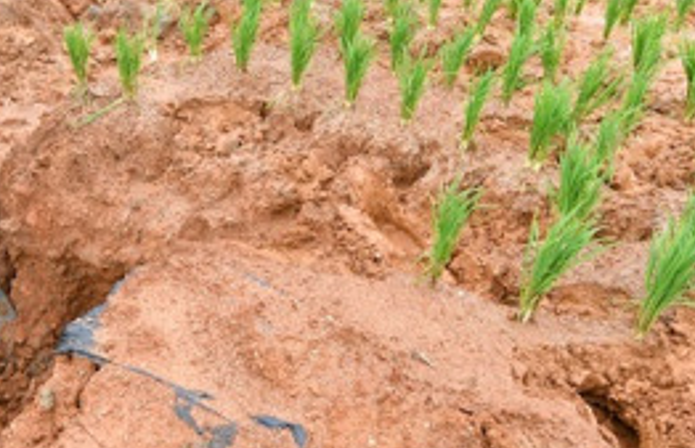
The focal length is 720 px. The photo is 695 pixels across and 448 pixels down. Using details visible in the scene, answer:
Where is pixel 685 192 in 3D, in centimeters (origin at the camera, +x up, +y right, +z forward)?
(10, 110, 257)

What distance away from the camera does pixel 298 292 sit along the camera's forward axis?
2.00 m

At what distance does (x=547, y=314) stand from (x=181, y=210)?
1.18 m

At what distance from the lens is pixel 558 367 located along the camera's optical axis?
1898 millimetres

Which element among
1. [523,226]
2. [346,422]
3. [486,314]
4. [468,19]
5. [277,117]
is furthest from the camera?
[468,19]

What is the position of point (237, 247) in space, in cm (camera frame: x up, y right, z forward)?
(-7, -35, 219)

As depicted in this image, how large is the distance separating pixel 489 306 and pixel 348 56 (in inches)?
46.7

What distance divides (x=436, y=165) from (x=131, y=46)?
4.14ft

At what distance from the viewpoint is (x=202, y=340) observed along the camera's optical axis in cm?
182

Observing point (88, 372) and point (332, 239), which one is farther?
point (332, 239)

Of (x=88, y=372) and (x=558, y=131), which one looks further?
(x=558, y=131)

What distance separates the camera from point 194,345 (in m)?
1.80

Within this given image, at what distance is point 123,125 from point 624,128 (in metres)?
1.84

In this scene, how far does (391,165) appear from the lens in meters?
2.69

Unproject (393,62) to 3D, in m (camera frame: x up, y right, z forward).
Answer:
(0.67, 0.17, 3.07)

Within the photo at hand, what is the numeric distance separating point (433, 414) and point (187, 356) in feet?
1.98

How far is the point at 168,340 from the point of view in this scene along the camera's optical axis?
1.80 meters

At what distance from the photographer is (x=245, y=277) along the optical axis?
2.05 metres

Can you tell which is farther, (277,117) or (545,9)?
(545,9)

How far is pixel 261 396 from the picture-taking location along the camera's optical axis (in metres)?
1.67

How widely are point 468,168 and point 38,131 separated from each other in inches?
63.6

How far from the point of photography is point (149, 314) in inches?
74.1

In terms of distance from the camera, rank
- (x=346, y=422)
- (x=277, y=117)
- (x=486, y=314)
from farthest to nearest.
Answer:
(x=277, y=117) > (x=486, y=314) > (x=346, y=422)
